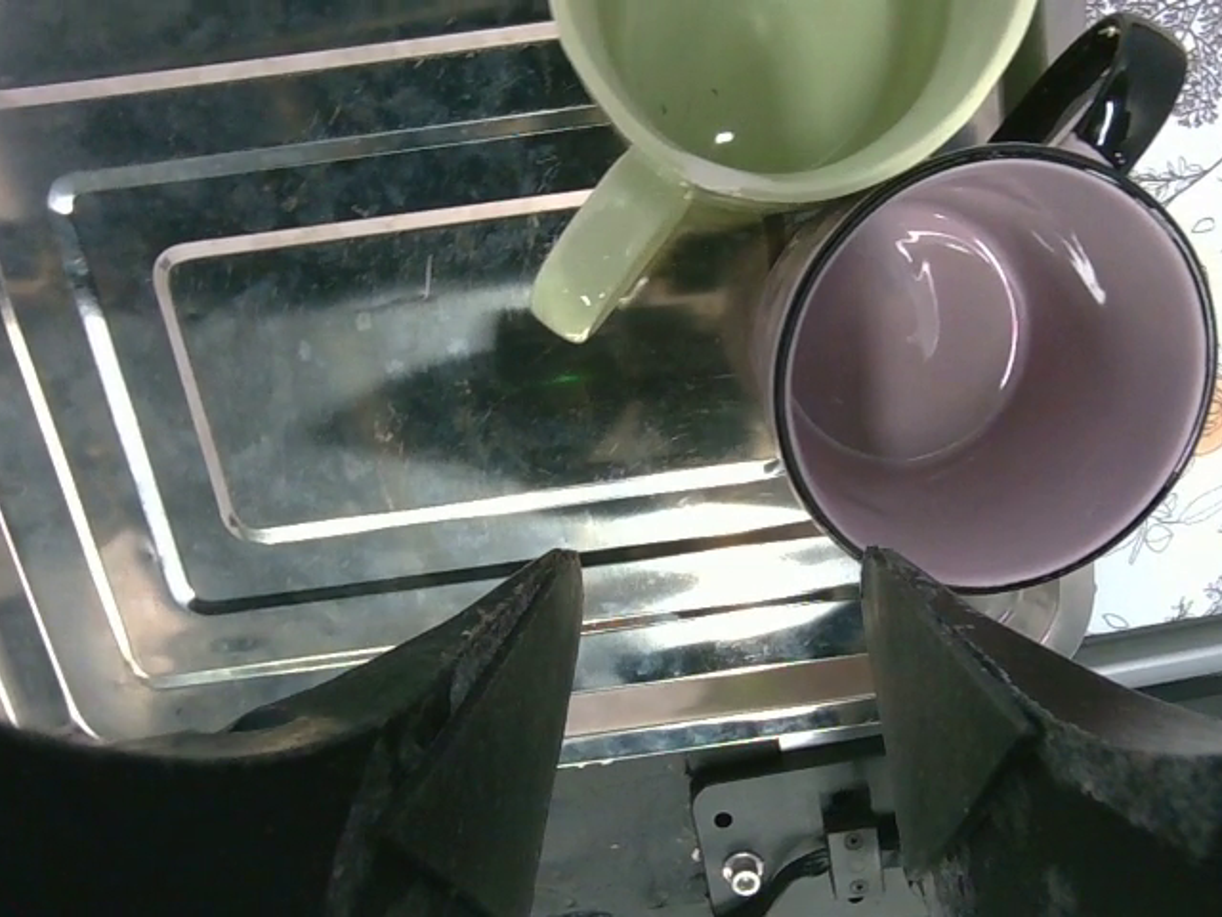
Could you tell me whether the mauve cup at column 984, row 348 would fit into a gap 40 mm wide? no
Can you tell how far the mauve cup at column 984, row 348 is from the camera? 249 mm
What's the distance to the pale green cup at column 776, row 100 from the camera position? 228 mm
